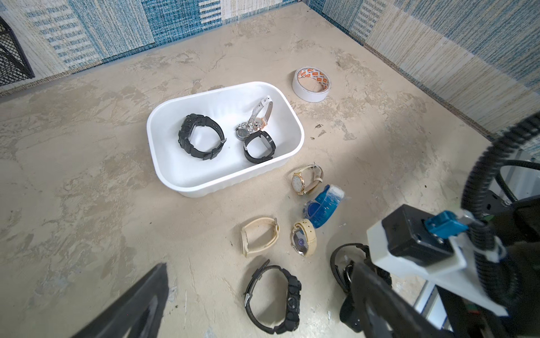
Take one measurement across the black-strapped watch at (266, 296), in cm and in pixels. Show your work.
True size ≈ 7.5 cm
Opposite edges: (244, 295), (299, 298)
Size in the image = √((299 - 244)² + (298 - 295)²) = 55 px
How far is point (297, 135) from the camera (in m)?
0.33
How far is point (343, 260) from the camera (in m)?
0.30
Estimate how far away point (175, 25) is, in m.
0.50
